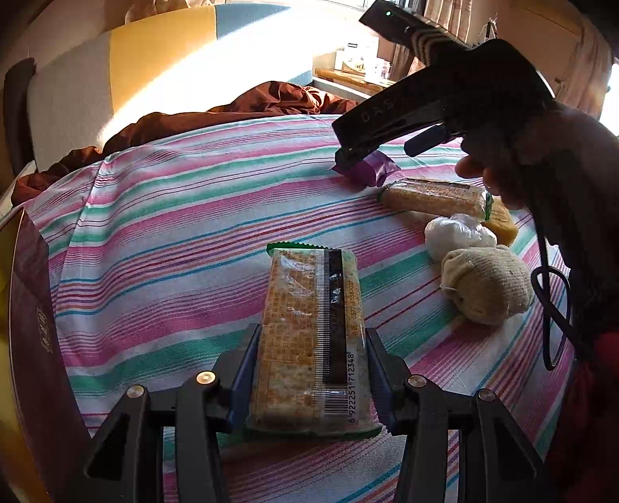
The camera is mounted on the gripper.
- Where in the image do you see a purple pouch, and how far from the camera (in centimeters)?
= x=368, y=168, 22 centimetres
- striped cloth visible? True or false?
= True
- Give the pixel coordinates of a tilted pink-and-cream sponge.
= Tilted pink-and-cream sponge not found
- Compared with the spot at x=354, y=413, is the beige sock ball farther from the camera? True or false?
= True
